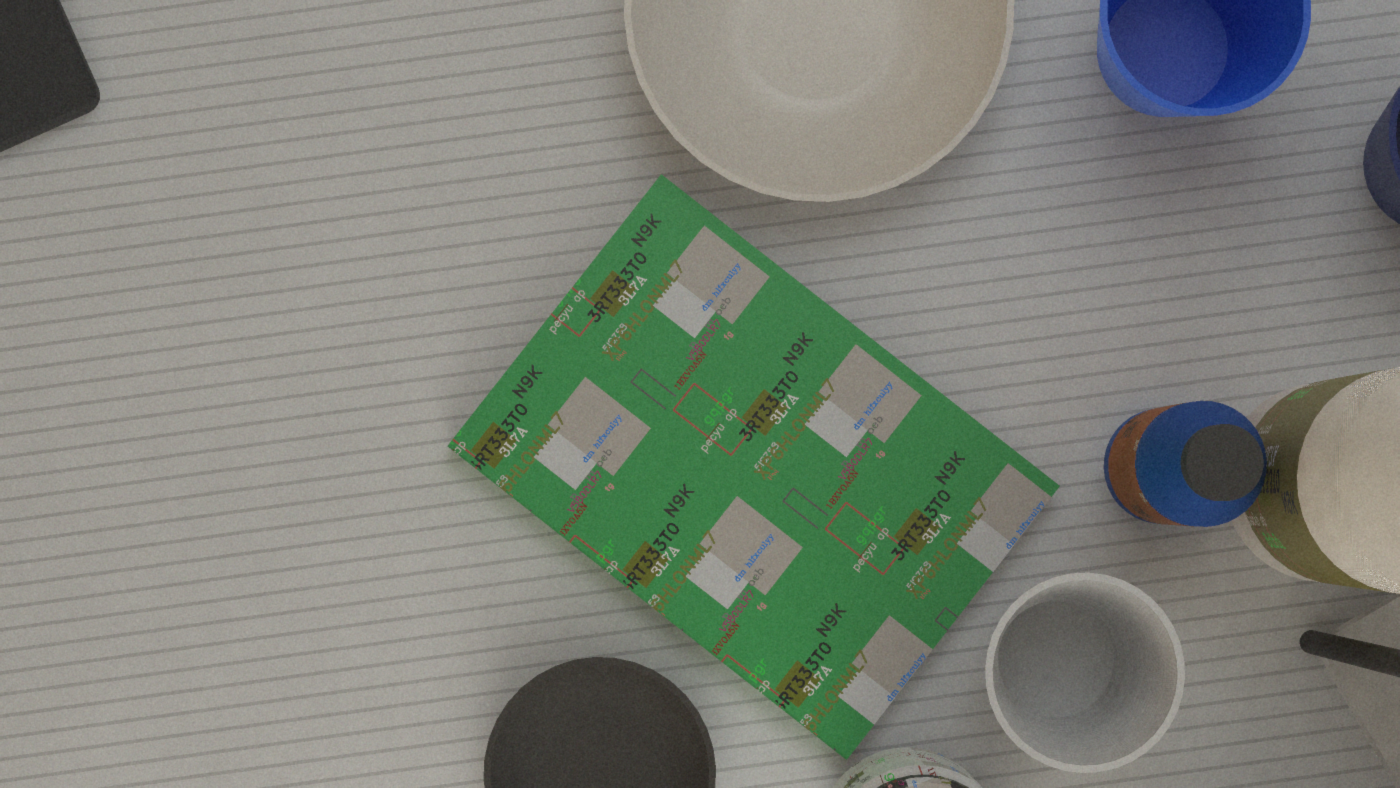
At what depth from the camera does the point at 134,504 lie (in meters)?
1.256

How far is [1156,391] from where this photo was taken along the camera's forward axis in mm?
1259

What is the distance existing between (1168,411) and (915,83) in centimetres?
20.0

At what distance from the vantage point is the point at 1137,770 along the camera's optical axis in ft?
4.110

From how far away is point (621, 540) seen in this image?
1.239 m

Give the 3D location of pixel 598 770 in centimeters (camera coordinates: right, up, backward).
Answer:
(-4.4, -16.5, -124.9)

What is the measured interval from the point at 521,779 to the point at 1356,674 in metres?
0.366

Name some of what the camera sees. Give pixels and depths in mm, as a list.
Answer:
- book [753, 466]: 1241 mm
- bottle [1186, 464]: 1106 mm

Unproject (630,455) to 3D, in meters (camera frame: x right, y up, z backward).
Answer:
(-0.030, -0.027, -1.241)

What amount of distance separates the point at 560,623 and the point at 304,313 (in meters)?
0.177

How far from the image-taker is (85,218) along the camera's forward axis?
1.261 m

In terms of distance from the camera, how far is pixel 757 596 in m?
1.239

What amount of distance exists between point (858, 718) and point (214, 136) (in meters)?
0.382

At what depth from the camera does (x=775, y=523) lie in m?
1.240

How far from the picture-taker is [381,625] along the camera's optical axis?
125.5 centimetres
